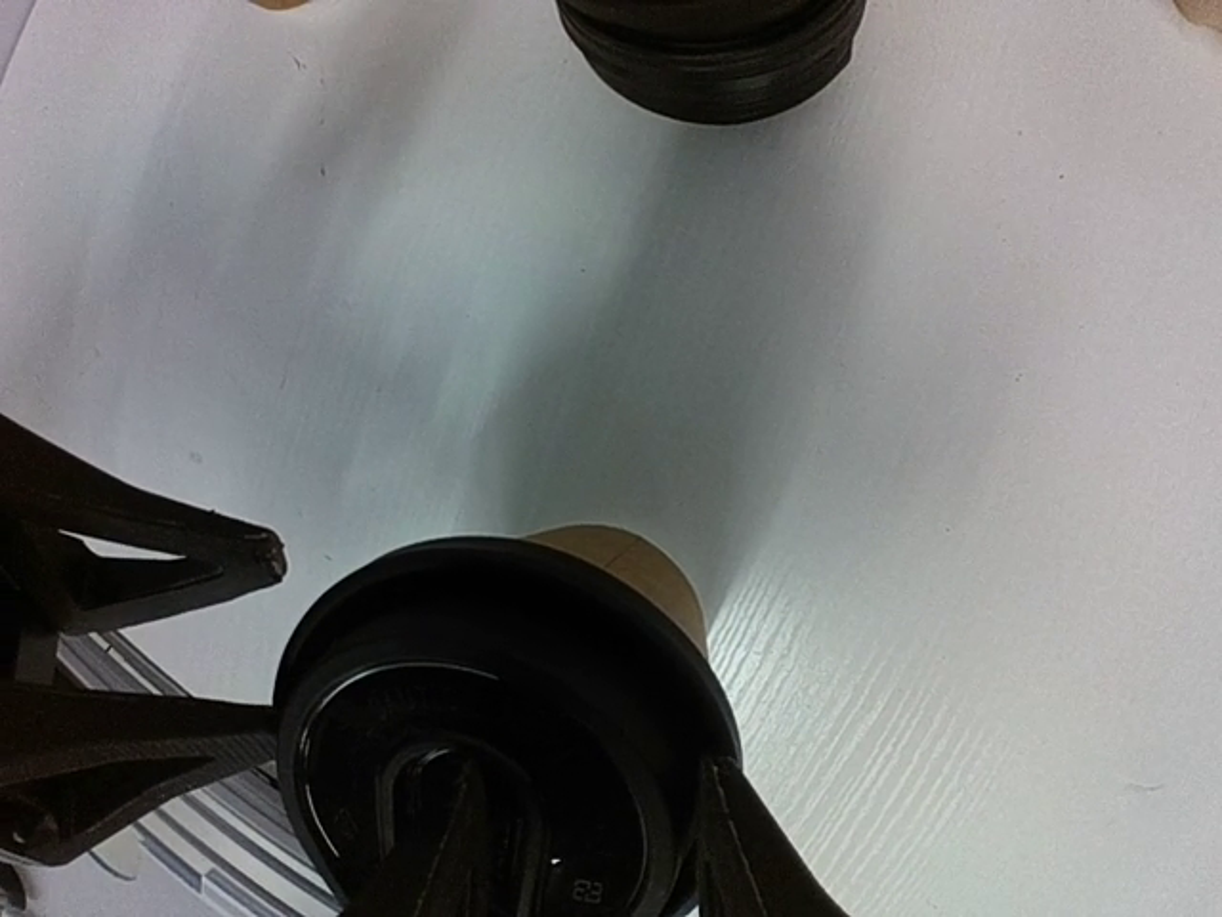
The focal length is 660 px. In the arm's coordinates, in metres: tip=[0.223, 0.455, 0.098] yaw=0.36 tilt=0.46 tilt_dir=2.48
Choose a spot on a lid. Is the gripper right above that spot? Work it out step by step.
Lid: at (506, 669)
Where the gripper would land: (593, 794)
Error right in the image ~ -0.011 m
Error up in the image ~ 0.022 m
Image right, in the arm's axes = (cos(yaw), sin(yaw)) = (cos(0.36), sin(0.36)) = (0.936, 0.352)
Image up, in the arm's axes = (-sin(yaw), cos(yaw)) = (-0.352, 0.936)
Move = error right * image right + error up * image up = -0.011 * (0.936, 0.352) + 0.022 * (-0.352, 0.936) = (-0.018, 0.017) m
New position = tip + move = (0.223, 0.455) + (-0.018, 0.017) = (0.205, 0.472) m
Distance to move = sqrt((-0.018)**2 + 0.017**2) = 0.025 m
Lined up (within 0.02 m)? 0.025 >= 0.02, so no
